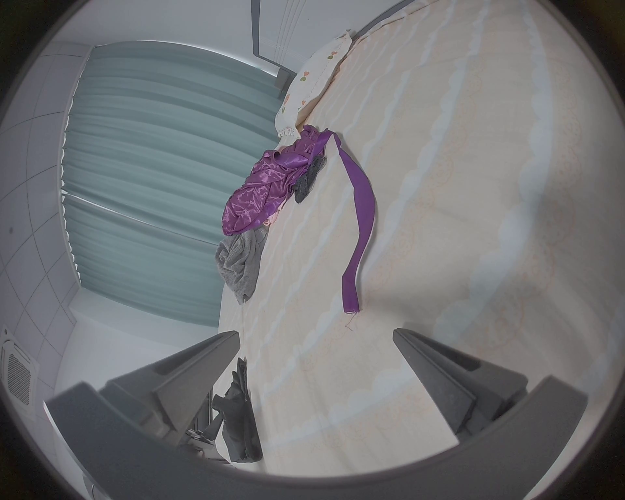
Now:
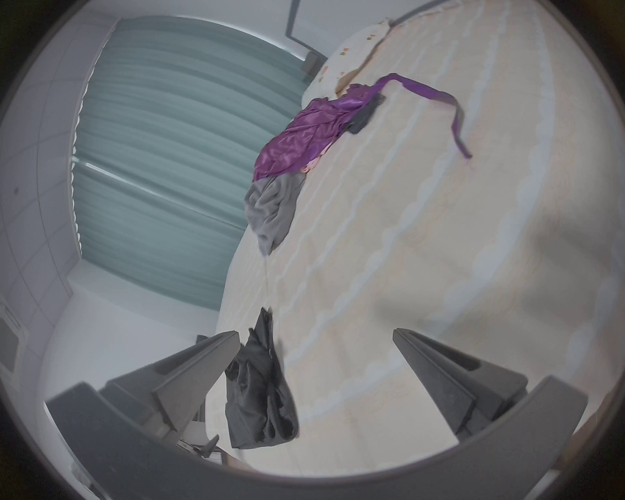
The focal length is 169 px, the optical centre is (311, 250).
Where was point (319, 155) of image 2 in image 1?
[277, 210]
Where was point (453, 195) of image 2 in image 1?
[337, 346]
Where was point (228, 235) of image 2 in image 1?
hidden
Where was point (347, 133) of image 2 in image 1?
[294, 197]
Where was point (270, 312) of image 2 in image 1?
[245, 361]
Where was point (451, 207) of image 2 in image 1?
[332, 355]
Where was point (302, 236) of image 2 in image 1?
[261, 304]
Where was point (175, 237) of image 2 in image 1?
[169, 262]
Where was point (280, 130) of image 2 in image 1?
[259, 150]
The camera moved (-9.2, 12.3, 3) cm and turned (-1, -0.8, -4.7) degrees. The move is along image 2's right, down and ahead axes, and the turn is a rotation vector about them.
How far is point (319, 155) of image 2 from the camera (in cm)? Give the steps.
In image 1: (277, 210)
Lens distortion: too large to triangulate
Estimated depth: about 39.6 cm
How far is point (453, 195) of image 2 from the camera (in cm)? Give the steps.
In image 1: (337, 346)
Lens distortion: too large to triangulate
Estimated depth: about 10.3 cm
